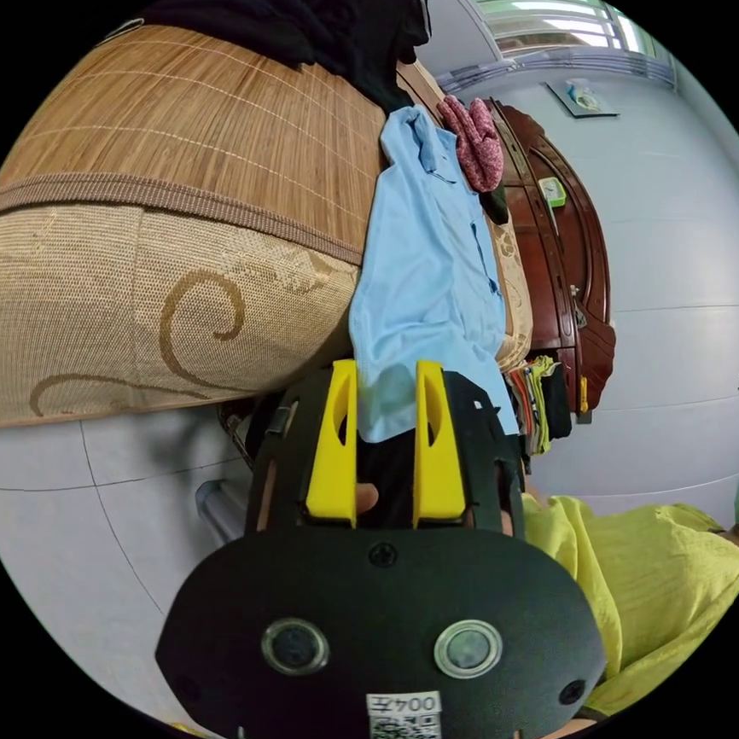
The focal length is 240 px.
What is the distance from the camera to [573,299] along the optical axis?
40.45 inches

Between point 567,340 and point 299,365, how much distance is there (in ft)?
4.423

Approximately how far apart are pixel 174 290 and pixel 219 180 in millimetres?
67

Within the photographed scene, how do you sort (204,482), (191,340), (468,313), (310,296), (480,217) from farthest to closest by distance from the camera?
(480,217) → (204,482) → (468,313) → (310,296) → (191,340)

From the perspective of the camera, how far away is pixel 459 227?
0.448 m

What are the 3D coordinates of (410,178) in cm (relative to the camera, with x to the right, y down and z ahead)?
(5.2, -25.3, 25.7)

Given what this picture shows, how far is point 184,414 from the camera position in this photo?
0.498m

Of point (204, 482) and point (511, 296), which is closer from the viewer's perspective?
point (204, 482)

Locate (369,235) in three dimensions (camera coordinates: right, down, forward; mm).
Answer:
(-1, -119, 195)

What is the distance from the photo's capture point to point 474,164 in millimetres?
634

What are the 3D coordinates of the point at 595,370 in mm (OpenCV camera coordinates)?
(1260, 9, 977)

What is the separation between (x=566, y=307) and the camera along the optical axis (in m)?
0.979

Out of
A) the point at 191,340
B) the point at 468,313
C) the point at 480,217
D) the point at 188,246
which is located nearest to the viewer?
the point at 188,246

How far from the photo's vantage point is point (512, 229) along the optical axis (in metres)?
1.024

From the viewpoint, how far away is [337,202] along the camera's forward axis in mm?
170

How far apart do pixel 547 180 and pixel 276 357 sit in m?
1.871

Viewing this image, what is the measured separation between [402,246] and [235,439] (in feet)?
1.898

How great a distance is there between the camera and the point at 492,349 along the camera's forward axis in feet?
1.934

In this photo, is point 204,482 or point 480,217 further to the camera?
point 480,217

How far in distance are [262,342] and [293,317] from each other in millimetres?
28

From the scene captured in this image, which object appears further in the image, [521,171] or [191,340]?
[521,171]

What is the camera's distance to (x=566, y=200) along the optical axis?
969mm

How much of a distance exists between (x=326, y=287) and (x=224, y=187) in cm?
9.4
